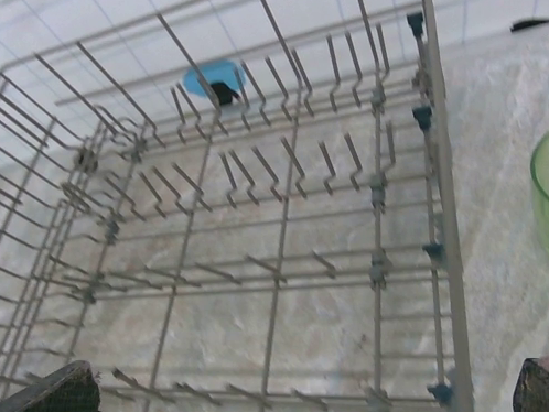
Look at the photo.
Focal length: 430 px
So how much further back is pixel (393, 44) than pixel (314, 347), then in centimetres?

15.6 centimeters

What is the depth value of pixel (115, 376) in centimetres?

41.6 centimeters

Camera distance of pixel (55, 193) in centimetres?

65.3 centimeters

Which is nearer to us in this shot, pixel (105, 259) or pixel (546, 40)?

pixel (546, 40)

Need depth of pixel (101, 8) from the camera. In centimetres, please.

52.3 centimeters

